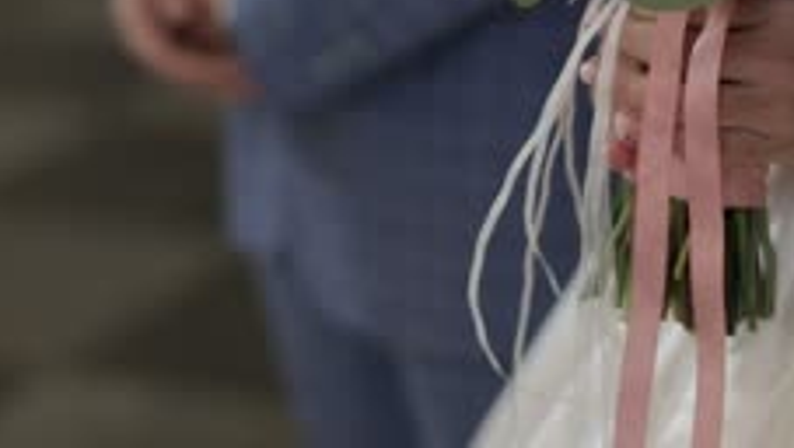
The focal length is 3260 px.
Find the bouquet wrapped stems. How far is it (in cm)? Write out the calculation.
Position in the image: (736, 264)
Endpoints: (613, 236), (774, 285)
Size in the image = √((774 − 613)² + (285 − 236)²) = 168 px
True size ≈ 5.9 cm
Depth = focal length × true size ÷ size in the image = 3260 × 5.9 ÷ 168 = 114.5 cm
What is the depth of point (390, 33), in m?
1.353
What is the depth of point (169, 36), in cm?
153.1
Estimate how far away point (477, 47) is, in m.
1.349
